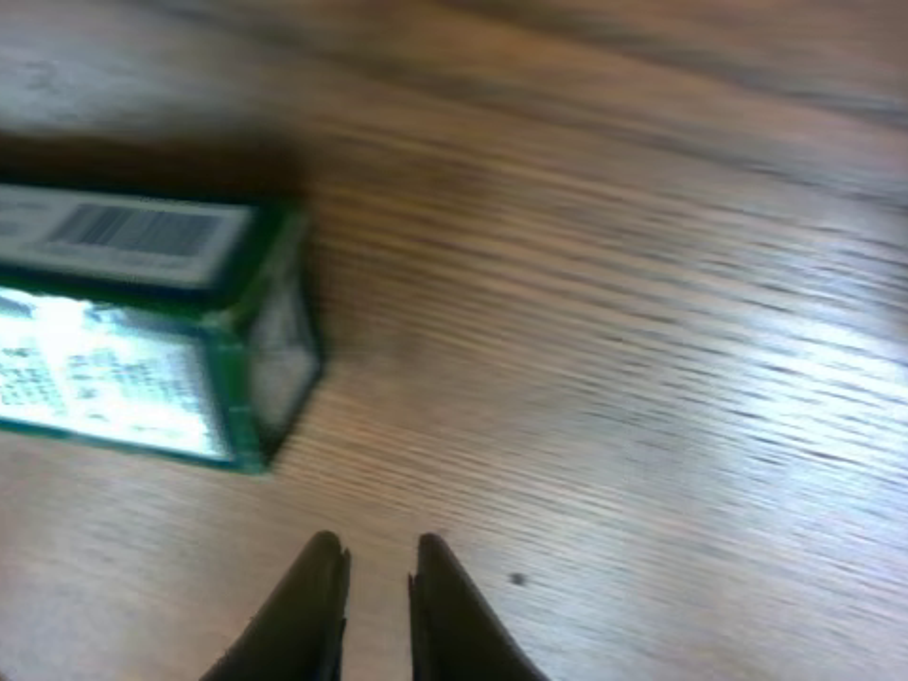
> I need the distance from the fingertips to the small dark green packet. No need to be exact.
approx. 0.06 m
